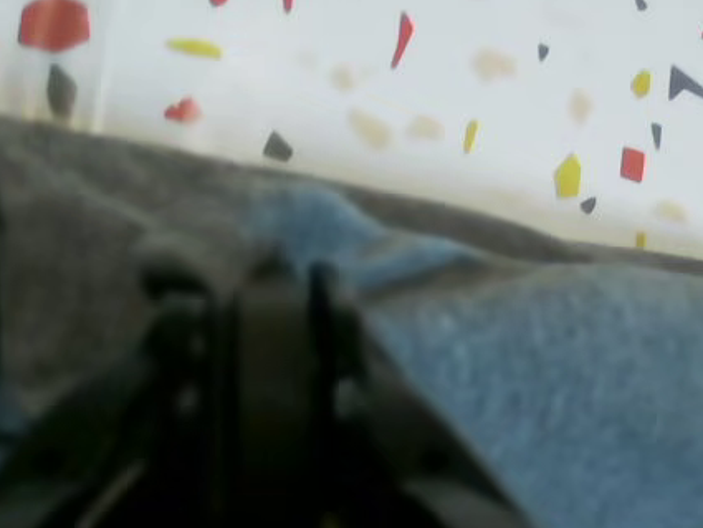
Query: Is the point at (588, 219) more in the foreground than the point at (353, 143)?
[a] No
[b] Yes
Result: a
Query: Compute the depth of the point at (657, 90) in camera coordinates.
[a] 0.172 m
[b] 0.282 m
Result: b
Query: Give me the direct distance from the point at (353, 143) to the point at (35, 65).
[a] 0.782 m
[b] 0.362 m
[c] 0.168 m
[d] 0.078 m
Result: d
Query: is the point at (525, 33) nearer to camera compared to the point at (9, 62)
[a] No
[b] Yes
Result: a
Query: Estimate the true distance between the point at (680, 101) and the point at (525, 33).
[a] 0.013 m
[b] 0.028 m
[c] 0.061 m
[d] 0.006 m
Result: c
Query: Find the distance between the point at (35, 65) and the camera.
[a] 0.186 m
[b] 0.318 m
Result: a
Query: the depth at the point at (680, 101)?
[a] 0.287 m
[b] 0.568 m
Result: a
